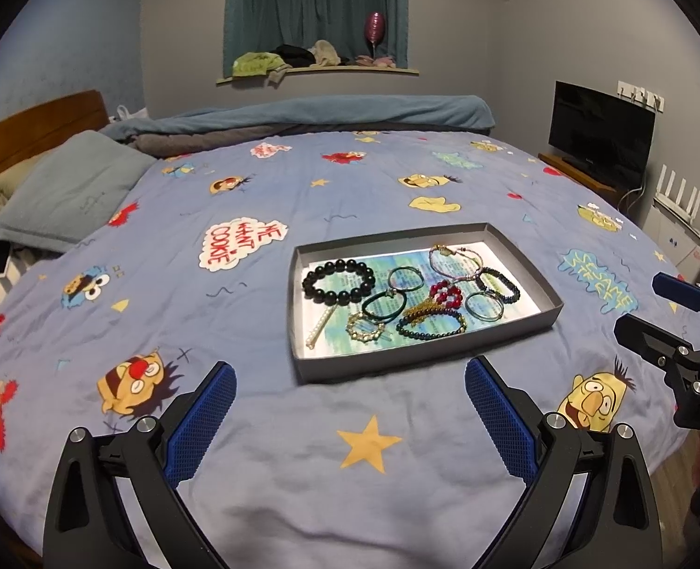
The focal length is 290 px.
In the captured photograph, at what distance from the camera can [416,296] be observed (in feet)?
1.112

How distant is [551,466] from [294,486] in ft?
0.651

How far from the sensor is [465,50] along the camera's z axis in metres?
1.727

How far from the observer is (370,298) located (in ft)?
1.123

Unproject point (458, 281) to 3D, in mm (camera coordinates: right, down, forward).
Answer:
(140, -3, 353)

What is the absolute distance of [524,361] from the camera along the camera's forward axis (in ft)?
0.816

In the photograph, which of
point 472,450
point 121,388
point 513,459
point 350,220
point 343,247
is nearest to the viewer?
point 513,459

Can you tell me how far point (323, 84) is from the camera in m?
1.867

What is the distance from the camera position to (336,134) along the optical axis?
1034 mm

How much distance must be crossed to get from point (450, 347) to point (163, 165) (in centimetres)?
109.7

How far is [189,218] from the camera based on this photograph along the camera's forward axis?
0.525 metres

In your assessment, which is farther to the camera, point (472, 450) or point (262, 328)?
point (262, 328)

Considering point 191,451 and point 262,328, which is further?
point 262,328

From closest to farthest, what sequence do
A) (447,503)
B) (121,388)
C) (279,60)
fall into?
(447,503) → (121,388) → (279,60)

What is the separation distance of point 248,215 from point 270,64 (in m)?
1.910

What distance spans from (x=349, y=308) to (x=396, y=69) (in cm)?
238.3

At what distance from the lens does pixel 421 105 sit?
3.530ft

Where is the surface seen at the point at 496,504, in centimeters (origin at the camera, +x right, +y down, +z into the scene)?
(11.7, 17.7, 15.6)

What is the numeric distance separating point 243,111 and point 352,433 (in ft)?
4.106

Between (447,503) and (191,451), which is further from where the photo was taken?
(447,503)

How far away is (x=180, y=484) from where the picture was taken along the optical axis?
0.165m

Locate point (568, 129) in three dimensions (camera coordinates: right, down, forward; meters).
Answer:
(1.286, -0.911, 1.128)

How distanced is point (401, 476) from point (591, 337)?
0.278 m
